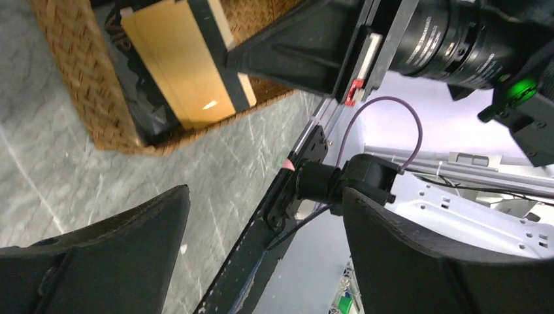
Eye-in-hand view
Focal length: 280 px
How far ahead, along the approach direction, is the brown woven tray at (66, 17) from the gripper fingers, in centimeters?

6.9 cm

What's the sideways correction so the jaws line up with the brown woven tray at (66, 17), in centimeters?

left: 10.5 cm

